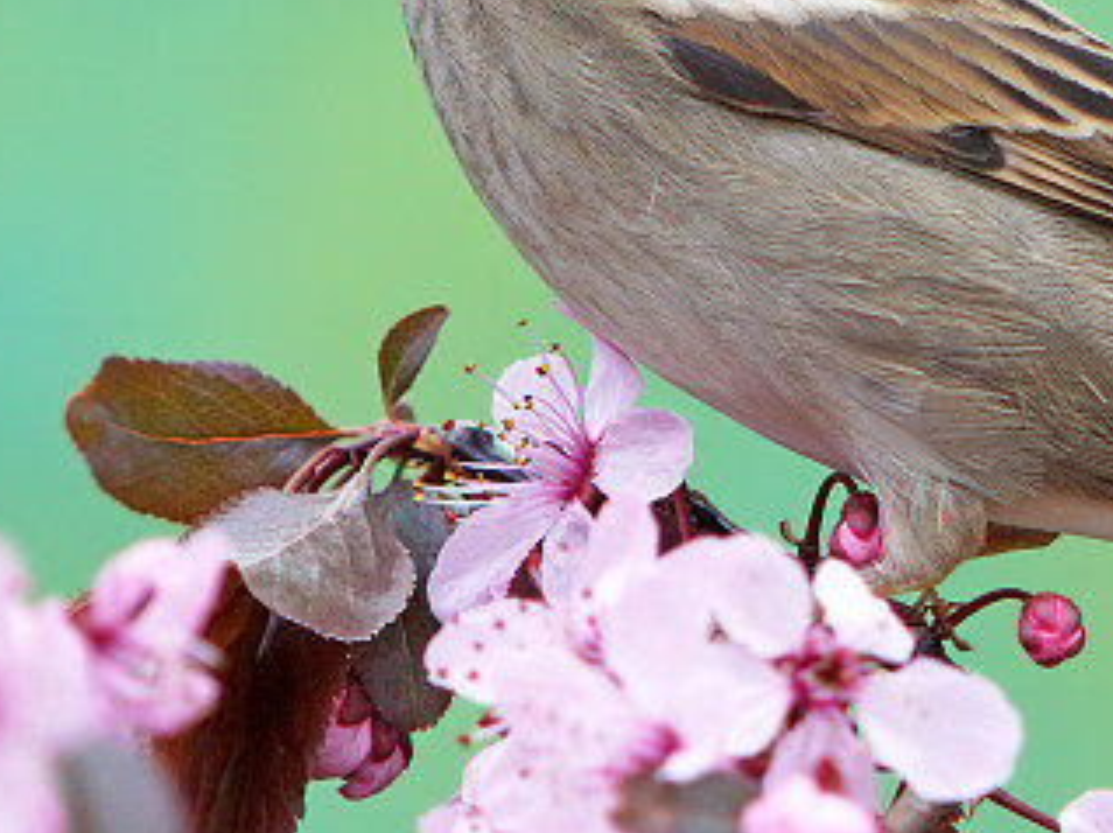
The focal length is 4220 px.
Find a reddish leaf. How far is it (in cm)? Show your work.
Location: (190, 435)
Edges: (64, 428), (334, 435)
Apparent size = sqrt((334 - 64)**2 + (435 - 428)**2) = 270 px
Physical size ~ 1.9 cm
Distance = focal length * physical size / apparent size = 4220 * 1.9 / 270 = 29.7 cm
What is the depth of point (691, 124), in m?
0.377
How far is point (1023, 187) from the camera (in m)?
0.382
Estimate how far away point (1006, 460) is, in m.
0.365
